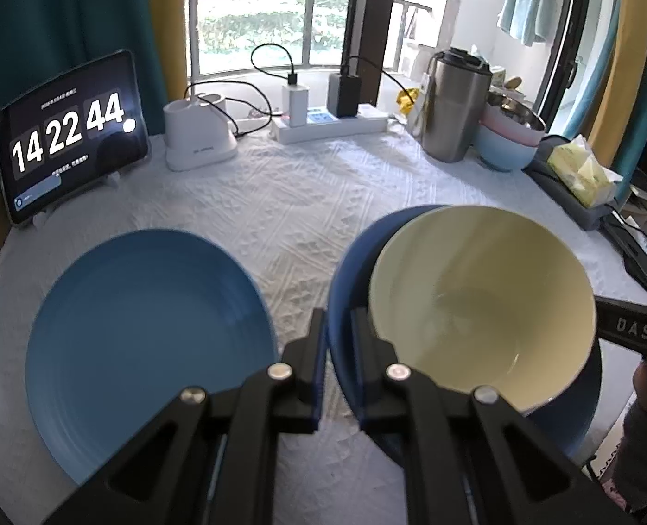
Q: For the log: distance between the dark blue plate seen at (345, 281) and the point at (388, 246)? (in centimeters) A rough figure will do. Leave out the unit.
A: 3
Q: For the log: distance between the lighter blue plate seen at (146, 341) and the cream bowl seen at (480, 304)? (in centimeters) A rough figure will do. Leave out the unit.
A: 23
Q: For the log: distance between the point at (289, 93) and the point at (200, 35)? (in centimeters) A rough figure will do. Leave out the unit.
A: 166
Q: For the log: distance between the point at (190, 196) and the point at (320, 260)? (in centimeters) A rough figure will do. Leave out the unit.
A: 17
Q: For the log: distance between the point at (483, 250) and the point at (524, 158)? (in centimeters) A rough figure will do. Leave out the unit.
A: 31
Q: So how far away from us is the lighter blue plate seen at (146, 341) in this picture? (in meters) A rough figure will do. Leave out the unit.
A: 0.18
